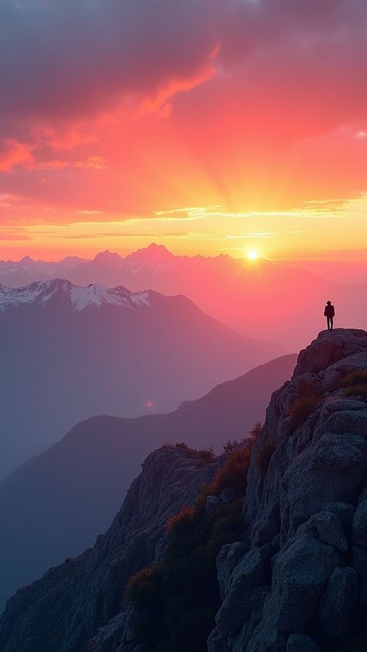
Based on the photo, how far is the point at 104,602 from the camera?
38906mm

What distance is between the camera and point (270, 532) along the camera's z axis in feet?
61.5

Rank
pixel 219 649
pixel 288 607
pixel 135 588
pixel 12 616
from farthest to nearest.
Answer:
pixel 12 616, pixel 135 588, pixel 219 649, pixel 288 607

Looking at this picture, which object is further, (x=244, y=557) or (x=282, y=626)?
(x=244, y=557)

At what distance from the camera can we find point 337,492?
15.5 m

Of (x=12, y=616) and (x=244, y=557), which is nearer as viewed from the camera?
(x=244, y=557)

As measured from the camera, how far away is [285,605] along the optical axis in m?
13.1

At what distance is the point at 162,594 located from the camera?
24328 millimetres

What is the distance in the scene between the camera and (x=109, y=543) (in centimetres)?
5256

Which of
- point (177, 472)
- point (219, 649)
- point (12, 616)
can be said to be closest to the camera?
point (219, 649)

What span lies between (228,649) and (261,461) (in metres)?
9.42

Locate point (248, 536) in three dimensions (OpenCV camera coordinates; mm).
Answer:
(3172, 10190, 22141)

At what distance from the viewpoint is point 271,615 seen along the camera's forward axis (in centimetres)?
1391

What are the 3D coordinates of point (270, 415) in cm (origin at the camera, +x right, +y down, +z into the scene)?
(530, 545, 2781)

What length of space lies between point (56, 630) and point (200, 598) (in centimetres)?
3668

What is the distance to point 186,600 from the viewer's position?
22.4m

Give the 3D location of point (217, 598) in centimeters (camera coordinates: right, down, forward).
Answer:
(163, 1320, 2216)

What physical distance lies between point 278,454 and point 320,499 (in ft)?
22.4

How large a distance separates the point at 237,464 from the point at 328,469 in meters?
16.2

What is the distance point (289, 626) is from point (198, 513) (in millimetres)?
16690

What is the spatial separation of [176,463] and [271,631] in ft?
140

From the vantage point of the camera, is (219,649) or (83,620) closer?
(219,649)

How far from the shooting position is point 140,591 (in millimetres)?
24594
